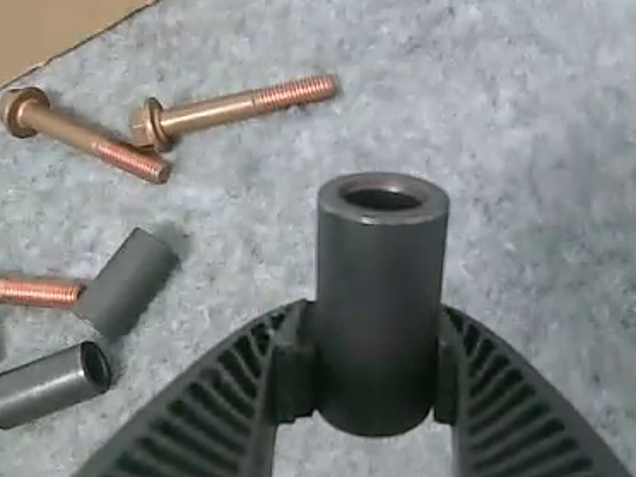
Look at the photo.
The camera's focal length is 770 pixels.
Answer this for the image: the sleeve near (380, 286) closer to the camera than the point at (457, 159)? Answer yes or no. Yes.
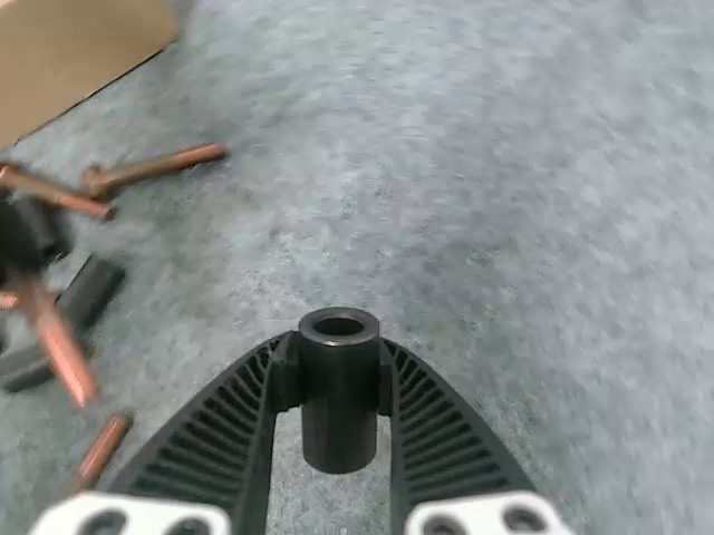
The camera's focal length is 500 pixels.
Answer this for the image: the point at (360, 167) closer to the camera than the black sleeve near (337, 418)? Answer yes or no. No.
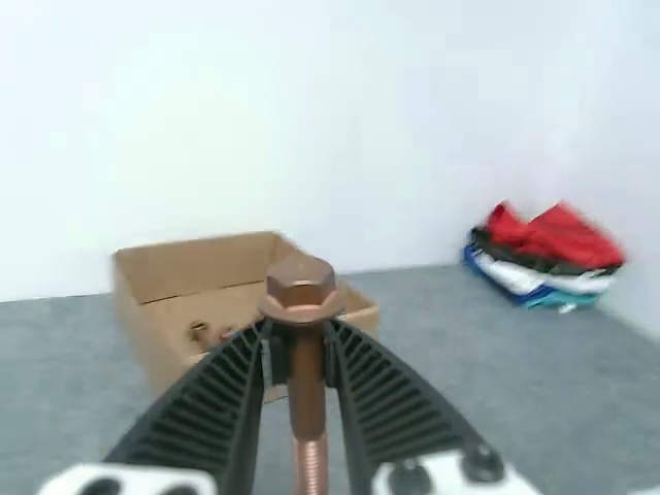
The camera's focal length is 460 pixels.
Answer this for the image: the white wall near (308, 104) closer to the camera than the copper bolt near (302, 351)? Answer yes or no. No.
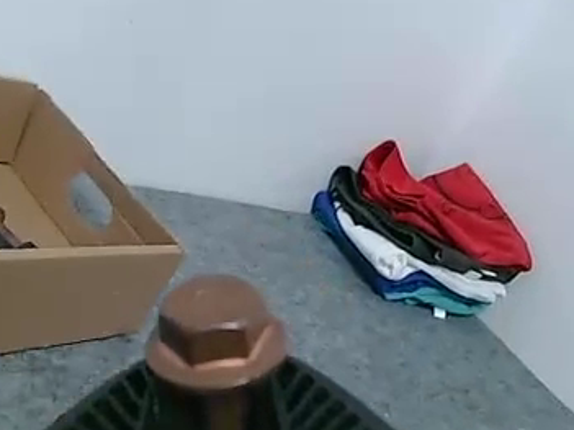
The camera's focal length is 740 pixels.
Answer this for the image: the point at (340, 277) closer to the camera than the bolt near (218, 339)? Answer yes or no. No.
